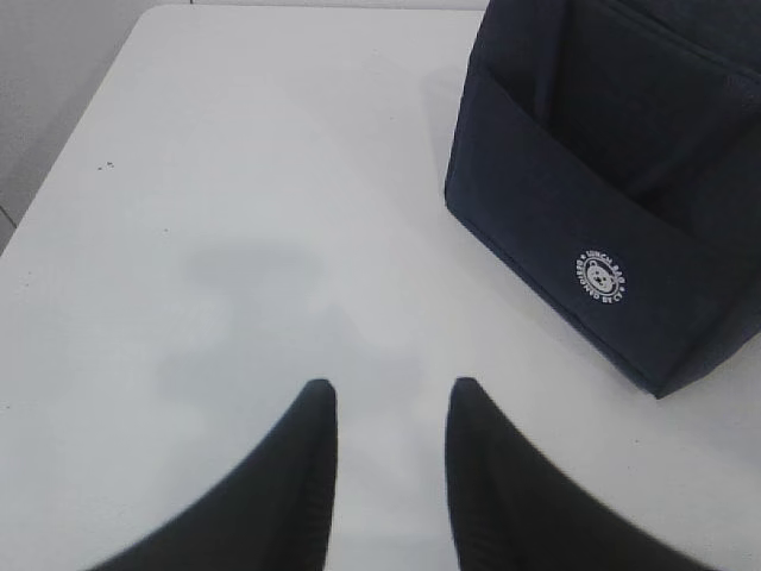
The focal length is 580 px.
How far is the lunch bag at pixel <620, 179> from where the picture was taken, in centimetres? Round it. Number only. 22
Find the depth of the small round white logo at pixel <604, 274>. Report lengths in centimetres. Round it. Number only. 24
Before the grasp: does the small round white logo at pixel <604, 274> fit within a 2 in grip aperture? Yes
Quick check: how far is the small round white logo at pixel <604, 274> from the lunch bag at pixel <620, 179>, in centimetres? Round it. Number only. 4
